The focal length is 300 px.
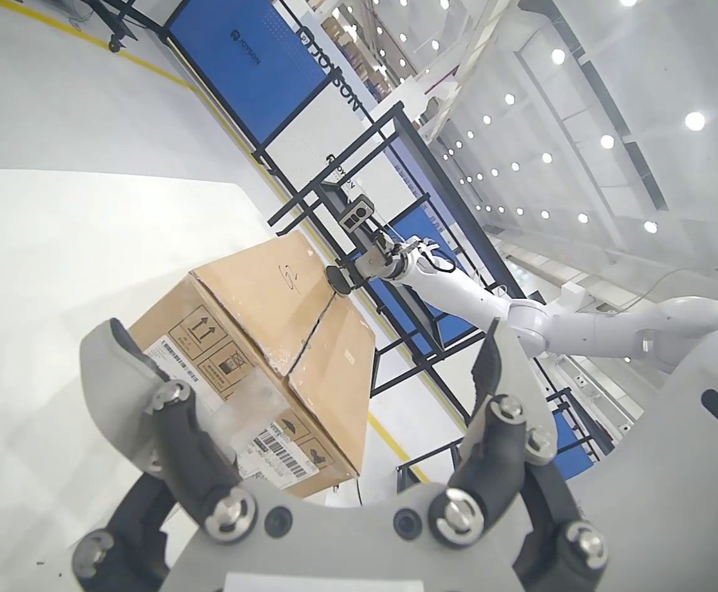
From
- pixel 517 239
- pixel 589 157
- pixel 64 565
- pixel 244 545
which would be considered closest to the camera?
pixel 244 545

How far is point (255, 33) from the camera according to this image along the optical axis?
105.66 inches

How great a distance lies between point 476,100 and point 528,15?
5.119ft

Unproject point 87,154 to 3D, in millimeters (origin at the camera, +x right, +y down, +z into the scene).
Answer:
(-1167, -614, 1206)

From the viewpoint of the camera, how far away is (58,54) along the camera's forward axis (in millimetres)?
1389

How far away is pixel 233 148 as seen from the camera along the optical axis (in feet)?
8.782

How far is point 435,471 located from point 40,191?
253.6cm

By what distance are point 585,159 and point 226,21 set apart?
5.546m

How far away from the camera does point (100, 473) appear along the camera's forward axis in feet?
0.742

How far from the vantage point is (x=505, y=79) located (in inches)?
208.43

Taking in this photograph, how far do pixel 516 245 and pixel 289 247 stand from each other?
6790mm

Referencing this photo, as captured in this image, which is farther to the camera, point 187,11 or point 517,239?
point 517,239

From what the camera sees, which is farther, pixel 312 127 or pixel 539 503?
pixel 312 127

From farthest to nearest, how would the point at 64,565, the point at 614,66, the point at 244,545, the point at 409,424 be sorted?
the point at 614,66
the point at 409,424
the point at 64,565
the point at 244,545

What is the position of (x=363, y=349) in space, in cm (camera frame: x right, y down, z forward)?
(0.6, 8.1, 46.3)

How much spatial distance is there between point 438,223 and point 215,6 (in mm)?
2917

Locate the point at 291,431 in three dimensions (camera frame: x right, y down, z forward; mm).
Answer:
(-61, 123, 266)

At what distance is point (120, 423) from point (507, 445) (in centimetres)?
10.1

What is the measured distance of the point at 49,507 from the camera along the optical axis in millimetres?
187

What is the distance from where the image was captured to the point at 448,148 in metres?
6.105

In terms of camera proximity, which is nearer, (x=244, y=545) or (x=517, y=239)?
(x=244, y=545)

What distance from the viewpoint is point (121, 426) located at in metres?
0.074

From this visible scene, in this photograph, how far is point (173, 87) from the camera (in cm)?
237.7
